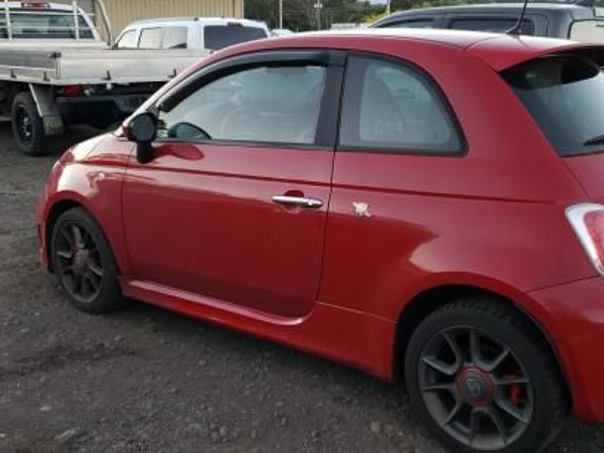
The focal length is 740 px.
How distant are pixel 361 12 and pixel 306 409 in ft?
230

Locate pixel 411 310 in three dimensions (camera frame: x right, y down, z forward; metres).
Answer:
(0.45, 0.34, 3.02)

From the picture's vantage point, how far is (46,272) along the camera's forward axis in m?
5.07

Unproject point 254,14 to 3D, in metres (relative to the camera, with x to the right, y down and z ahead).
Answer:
(-3.97, -17.91, 62.81)

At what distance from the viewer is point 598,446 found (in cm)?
306

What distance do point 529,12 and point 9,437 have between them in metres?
6.25

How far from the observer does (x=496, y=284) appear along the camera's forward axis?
266cm

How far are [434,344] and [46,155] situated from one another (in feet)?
26.3

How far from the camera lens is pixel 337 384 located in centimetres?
361

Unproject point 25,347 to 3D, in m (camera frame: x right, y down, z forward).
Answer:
(-1.49, 0.65, 4.05)

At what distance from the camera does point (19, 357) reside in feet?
12.9

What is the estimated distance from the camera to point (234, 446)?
10.2 feet

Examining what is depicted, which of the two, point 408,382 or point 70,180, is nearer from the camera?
point 408,382

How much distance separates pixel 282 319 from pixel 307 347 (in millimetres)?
189

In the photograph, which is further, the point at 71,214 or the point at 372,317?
the point at 71,214

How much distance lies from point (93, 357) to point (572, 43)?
110 inches

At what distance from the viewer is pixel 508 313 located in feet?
8.94

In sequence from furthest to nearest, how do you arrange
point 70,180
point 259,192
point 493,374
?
point 70,180 > point 259,192 > point 493,374

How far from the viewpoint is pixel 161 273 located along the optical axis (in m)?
4.01

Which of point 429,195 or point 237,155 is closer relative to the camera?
point 429,195

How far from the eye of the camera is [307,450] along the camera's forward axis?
307 cm

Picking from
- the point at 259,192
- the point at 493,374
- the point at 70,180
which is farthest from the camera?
the point at 70,180

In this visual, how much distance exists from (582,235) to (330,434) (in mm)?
1369
